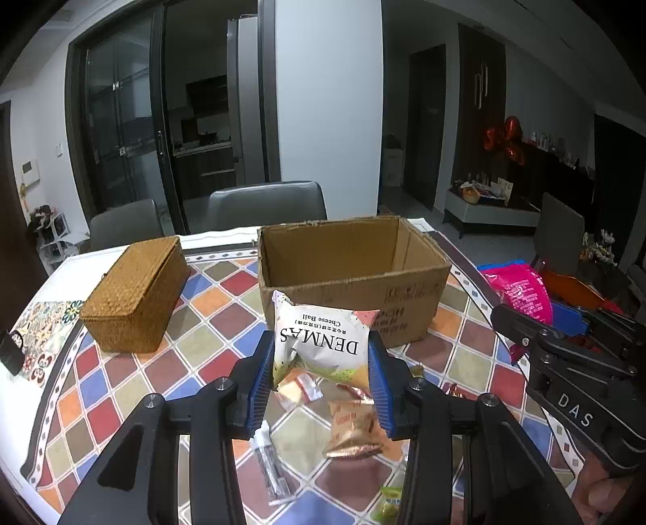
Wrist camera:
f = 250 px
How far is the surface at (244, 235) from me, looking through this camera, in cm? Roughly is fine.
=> 67
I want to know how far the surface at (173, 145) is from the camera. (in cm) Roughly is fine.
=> 291
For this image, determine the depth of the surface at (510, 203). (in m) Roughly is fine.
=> 2.04
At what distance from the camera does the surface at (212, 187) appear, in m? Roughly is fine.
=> 3.09
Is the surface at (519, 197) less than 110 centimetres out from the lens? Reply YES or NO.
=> NO
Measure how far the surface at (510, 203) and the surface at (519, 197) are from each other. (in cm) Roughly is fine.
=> 34
